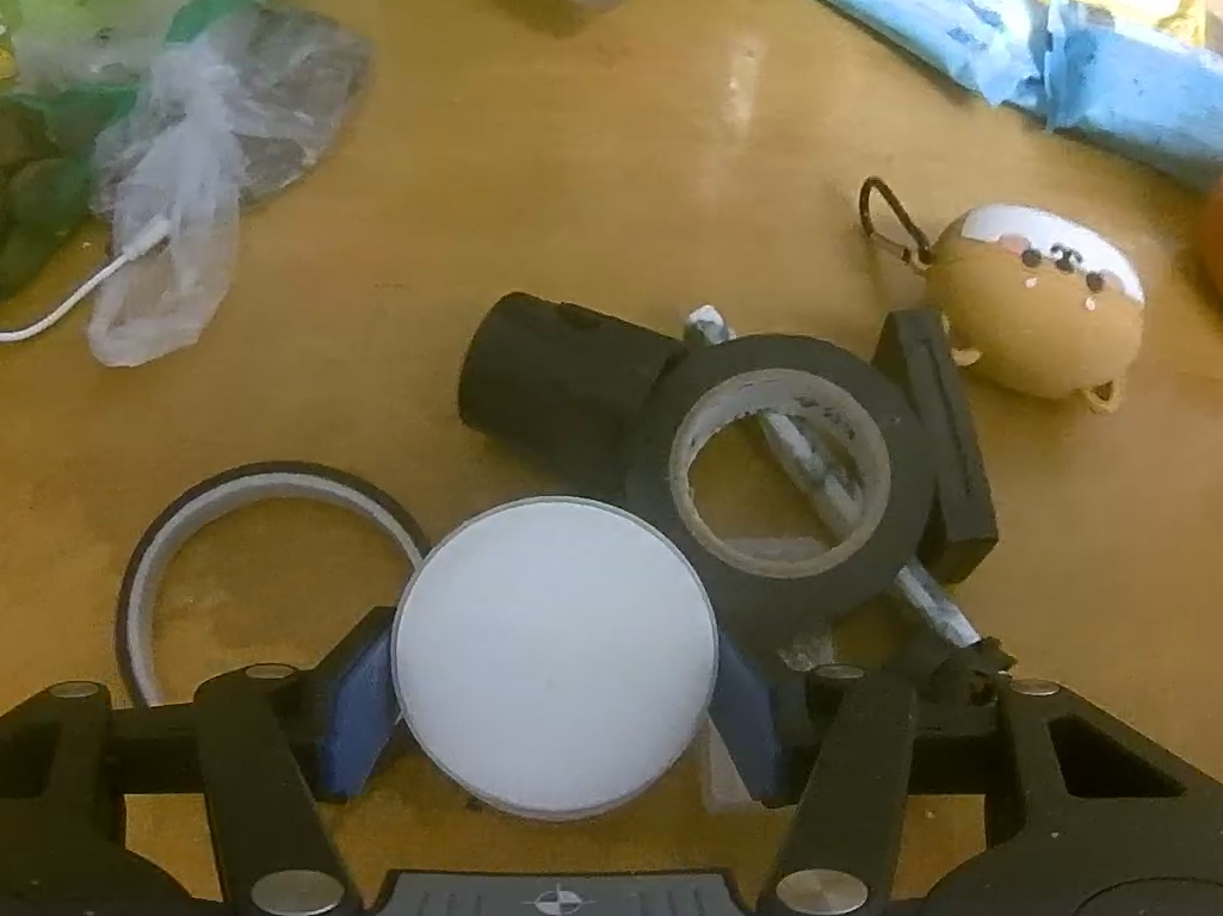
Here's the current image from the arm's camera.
Operator: If the photo were rotated 90 degrees counterclockwise, would the black tape roll appear above or below the white puck?
Robot: above
Operator: If the picture were flipped upside down, would the white puck be above the black tape roll?
Robot: yes
Operator: Is the claim 'the white puck is nearer the camera than the black tape roll' true?
Robot: yes
Operator: To start with the leftmost of the two items in the image, which should the arm pick up, the black tape roll or the white puck?
Robot: the white puck
Operator: First claim: the black tape roll is not nearer the camera than the white puck. Second claim: the white puck is not nearer the camera than the black tape roll. Which is mistaken, the second claim or the first claim?
Robot: the second claim
